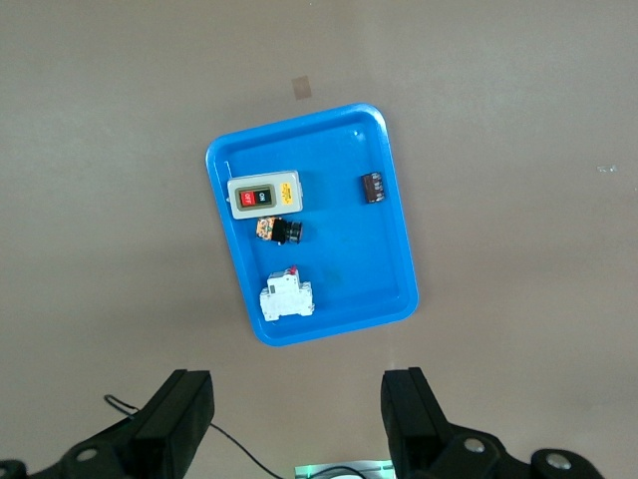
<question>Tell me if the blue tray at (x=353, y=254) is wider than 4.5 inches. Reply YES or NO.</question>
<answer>YES</answer>
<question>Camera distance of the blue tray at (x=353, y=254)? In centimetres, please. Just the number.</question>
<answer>61.3</answer>
